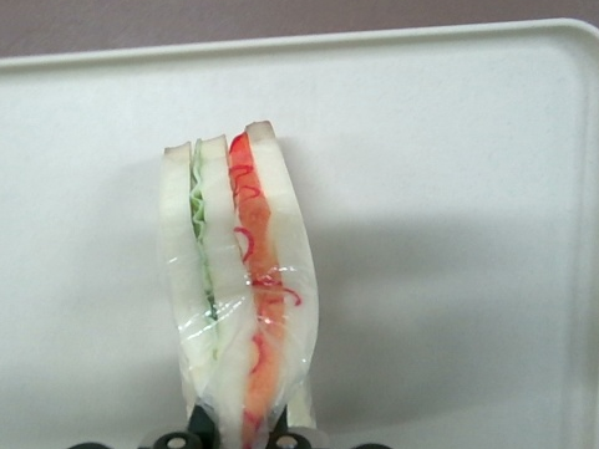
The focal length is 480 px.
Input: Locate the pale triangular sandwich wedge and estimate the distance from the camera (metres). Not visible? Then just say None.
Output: (235, 294), 0.140m
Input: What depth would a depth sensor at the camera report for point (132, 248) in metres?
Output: Maybe 0.238m.
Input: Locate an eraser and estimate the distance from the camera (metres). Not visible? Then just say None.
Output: None
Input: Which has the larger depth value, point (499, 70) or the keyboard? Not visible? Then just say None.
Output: None
